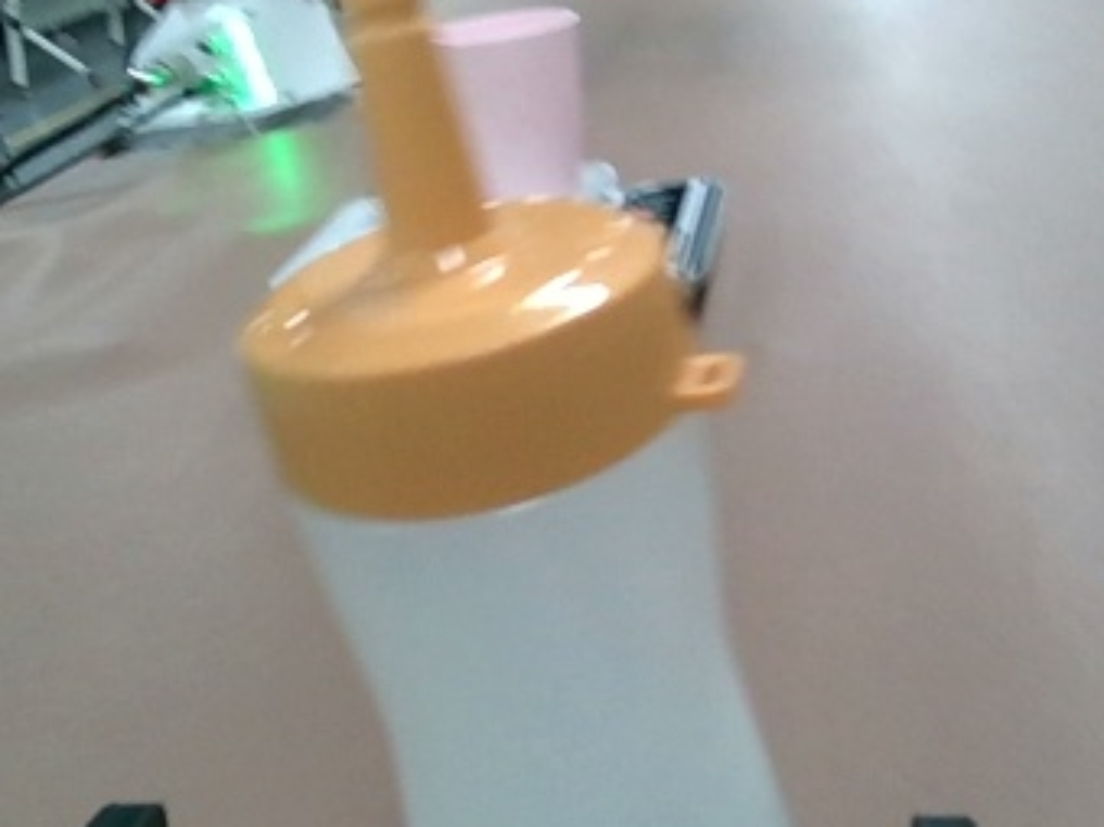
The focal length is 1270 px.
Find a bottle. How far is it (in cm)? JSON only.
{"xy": [483, 382], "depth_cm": 12.6}
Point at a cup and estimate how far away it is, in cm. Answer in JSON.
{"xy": [512, 63], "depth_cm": 55.2}
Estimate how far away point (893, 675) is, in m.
0.312
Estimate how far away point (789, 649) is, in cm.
32.8
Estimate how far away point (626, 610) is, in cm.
14.2
